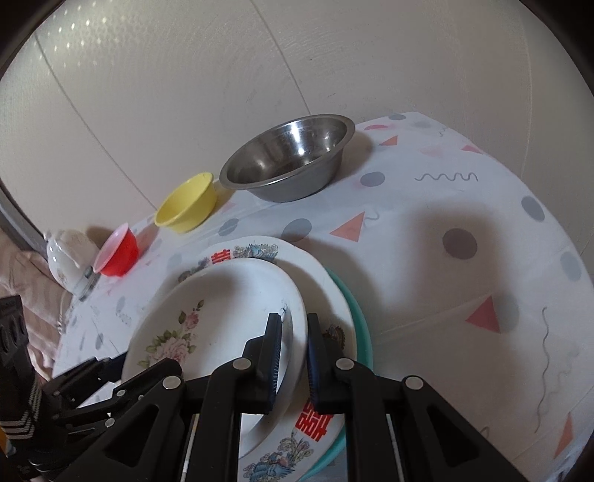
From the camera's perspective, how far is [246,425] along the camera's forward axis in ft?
0.326

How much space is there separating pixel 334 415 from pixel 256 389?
46mm

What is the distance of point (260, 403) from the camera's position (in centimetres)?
6.4

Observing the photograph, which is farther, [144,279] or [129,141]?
[129,141]

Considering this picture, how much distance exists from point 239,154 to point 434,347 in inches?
12.71

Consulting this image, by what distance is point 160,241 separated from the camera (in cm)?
34.6

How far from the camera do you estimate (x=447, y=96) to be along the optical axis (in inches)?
12.52

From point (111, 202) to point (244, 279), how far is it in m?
0.501

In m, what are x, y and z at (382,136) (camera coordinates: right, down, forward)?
(0.131, -0.176, 0.281)

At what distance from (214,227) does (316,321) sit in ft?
0.758

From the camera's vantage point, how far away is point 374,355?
0.133m

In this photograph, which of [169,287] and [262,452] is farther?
[169,287]

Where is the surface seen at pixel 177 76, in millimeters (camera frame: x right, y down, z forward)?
(-201, -315, 264)

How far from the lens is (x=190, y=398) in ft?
0.204

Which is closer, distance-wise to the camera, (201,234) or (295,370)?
(295,370)

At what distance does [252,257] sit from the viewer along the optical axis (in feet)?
0.584

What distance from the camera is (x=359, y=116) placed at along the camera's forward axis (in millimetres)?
366

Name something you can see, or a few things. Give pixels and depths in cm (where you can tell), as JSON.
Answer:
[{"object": "red-lettered plate", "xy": [318, 419], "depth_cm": 9.0}, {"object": "teal plate", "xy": [358, 326]}]
